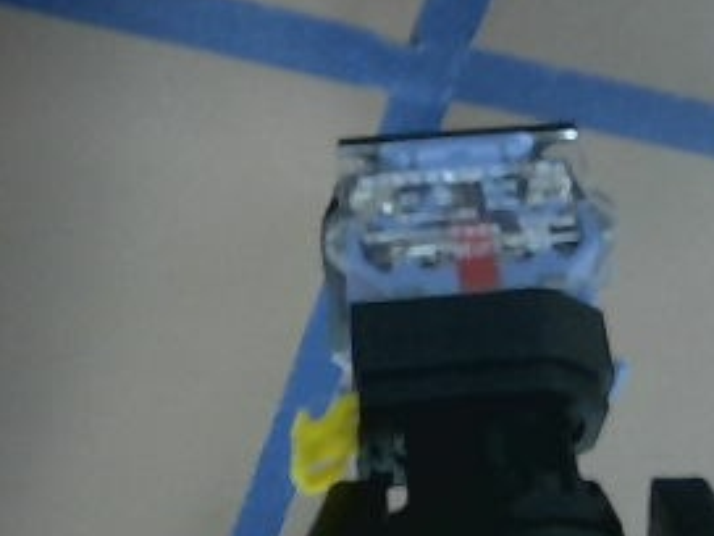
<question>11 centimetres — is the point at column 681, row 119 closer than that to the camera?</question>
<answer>No.</answer>
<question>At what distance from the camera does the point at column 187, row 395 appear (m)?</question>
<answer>Estimated at 0.239 metres.</answer>
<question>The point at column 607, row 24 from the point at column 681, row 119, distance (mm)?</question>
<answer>Roughly 24 millimetres.</answer>
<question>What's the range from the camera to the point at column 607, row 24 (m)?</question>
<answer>It's roughly 0.196 metres from the lens.</answer>
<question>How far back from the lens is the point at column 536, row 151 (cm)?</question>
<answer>Close to 16.0 centimetres.</answer>
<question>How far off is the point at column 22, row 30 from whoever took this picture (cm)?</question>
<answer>Depth: 18.7 centimetres.</answer>
